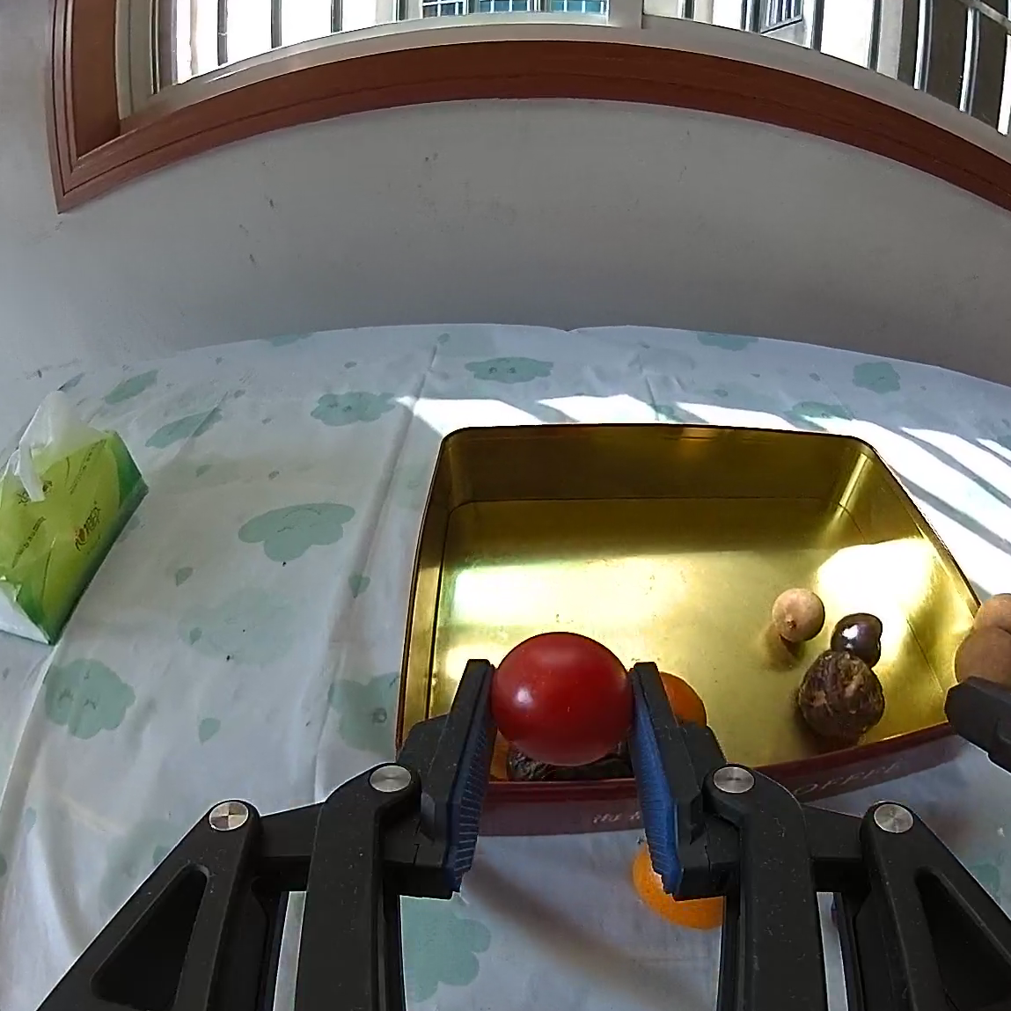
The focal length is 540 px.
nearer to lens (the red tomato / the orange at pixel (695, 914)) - the red tomato
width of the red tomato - 0.028 meters
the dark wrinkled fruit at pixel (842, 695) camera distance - 0.185 meters
